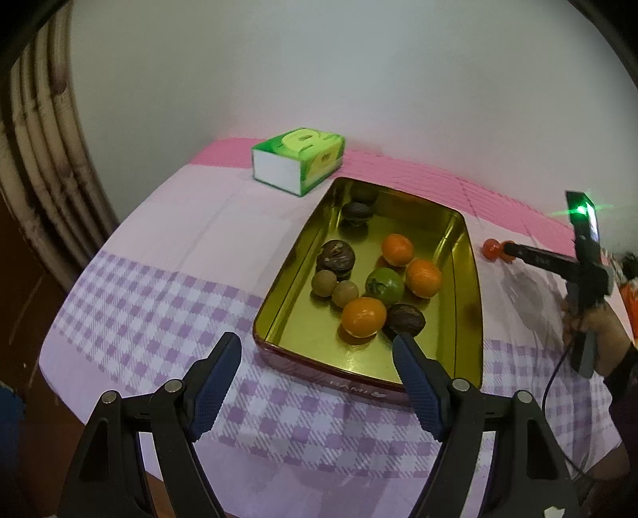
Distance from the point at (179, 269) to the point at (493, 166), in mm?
Somewhere around 609 mm.
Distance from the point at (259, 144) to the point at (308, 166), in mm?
Somewhere around 89 mm.
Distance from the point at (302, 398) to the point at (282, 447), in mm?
Somewhere around 44 mm.
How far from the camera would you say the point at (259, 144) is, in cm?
It's 33.0 cm away.
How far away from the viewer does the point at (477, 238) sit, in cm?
Somewhere near 31.9 cm.
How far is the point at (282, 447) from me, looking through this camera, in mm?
Around 147 mm.
